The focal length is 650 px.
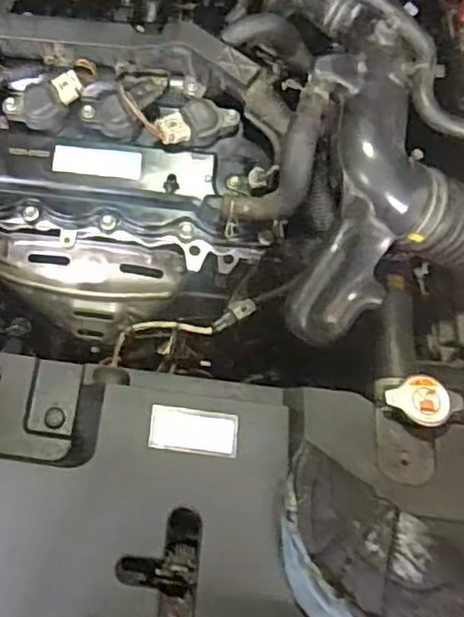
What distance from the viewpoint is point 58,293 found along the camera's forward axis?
28.56 inches

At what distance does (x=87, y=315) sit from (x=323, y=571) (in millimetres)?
357

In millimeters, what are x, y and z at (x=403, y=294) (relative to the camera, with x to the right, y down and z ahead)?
(165, -20, 685)

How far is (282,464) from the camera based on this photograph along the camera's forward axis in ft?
1.859

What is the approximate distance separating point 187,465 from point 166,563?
0.238ft

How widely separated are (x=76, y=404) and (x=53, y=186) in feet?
0.698

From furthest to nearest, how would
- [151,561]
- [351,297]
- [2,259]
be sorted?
[2,259]
[351,297]
[151,561]

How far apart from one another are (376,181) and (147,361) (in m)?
0.404

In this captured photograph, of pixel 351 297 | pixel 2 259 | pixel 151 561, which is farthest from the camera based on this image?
pixel 2 259

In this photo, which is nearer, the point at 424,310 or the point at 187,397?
the point at 187,397

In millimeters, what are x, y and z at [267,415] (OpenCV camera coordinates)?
(25, 85, 574)

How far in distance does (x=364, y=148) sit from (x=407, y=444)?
254mm

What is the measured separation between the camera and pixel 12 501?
529 mm

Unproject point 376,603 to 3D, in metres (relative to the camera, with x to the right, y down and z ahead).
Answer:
(0.097, 0.204, 0.525)

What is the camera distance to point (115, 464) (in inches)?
21.54

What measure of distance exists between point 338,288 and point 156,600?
0.287 metres

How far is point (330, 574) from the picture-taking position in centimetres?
52.8

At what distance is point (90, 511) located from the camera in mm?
535

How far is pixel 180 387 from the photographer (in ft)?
1.907

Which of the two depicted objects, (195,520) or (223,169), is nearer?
(195,520)

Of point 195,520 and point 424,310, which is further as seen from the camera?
point 424,310

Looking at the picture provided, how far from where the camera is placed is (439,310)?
74.3cm

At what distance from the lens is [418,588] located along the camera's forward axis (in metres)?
0.530
